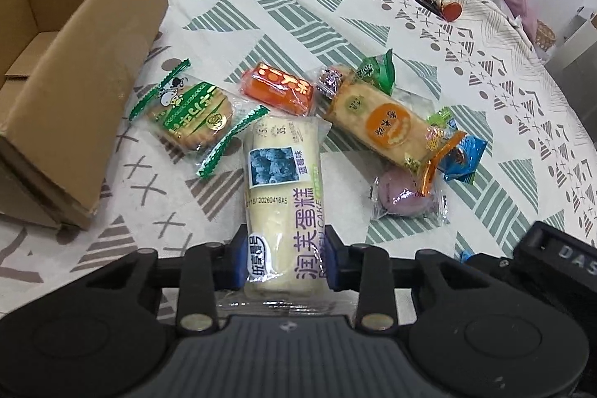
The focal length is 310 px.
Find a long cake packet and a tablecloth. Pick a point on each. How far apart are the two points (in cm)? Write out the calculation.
Long cake packet: at (283, 197), depth ≈ 14.5 cm
Tablecloth: at (332, 18), depth ≈ 33.0 cm
Gap in the image plane ≈ 18.7 cm
Depth gap = 33.0 − 14.5 = 18.5 cm
Straight-line distance = √(gap in the image plane² + depth gap²) = √(18.7² + 18.5²) = 26.3 cm
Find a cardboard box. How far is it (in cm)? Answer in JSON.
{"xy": [58, 81], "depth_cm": 10.2}
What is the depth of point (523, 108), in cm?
35.5
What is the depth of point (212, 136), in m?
0.19
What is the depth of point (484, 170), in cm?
24.9
